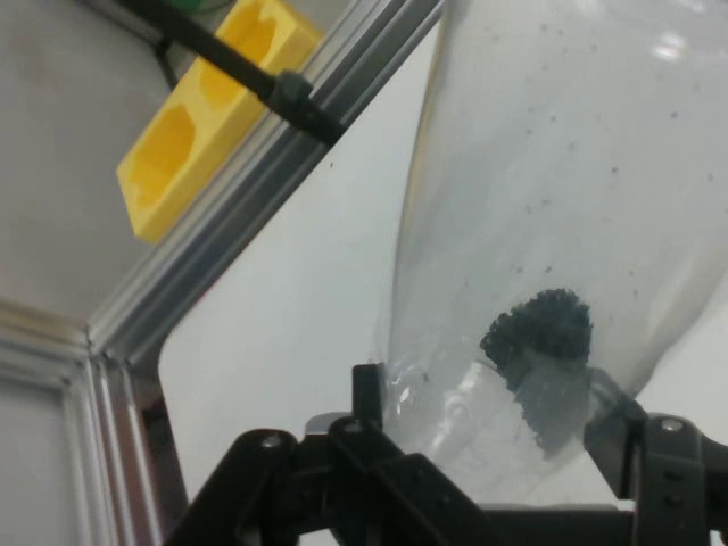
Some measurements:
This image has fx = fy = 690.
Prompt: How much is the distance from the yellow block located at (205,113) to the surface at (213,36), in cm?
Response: approx 26.5 centimeters

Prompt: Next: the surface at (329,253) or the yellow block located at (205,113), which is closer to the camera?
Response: The surface at (329,253) is closest.

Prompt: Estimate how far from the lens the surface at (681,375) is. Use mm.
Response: I'd estimate 327 millimeters.

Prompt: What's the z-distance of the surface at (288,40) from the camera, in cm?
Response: Approximately 72.9 centimeters.

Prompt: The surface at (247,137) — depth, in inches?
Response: Its depth is about 30.2 inches.

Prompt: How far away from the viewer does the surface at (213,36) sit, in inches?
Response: Estimated at 21.3 inches.

